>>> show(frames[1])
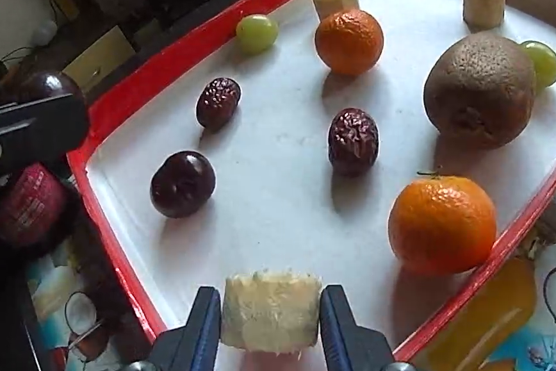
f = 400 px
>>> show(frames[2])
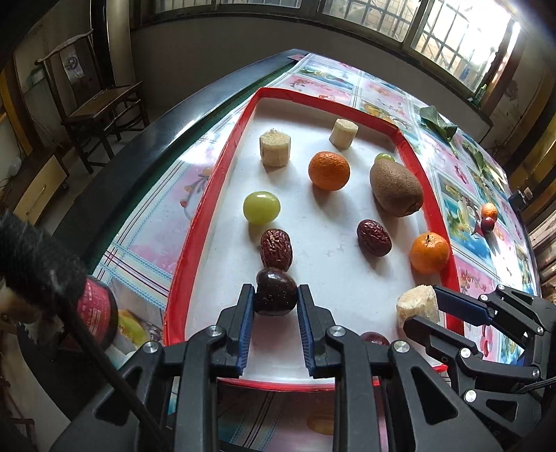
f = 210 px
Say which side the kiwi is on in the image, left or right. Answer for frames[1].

right

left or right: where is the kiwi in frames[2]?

right

